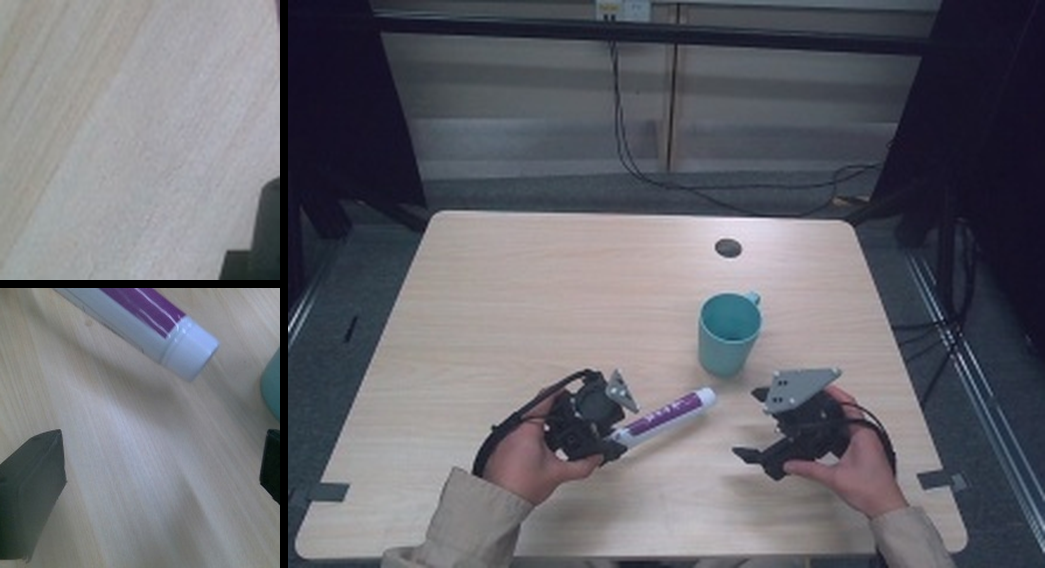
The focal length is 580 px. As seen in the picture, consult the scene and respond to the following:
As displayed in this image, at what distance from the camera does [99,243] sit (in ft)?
0.506

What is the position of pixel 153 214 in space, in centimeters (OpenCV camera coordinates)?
(0.4, 1.9, 15.2)

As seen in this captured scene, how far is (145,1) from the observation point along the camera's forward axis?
0.164 metres

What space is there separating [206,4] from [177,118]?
3.2 centimetres

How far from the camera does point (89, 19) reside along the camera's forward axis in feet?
0.546

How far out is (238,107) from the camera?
0.497ft

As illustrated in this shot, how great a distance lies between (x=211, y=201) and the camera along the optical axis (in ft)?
0.488

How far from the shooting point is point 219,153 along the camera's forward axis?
151 millimetres

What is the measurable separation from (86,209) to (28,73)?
0.040 meters

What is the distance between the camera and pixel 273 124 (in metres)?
0.148

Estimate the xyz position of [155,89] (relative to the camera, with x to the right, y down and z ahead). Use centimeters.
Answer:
(0.5, -1.3, 15.8)

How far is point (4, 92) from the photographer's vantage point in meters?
0.169

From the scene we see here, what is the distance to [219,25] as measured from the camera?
15.7 centimetres

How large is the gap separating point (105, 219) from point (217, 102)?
42mm

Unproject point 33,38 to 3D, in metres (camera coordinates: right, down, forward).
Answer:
(-0.027, -0.027, 0.169)
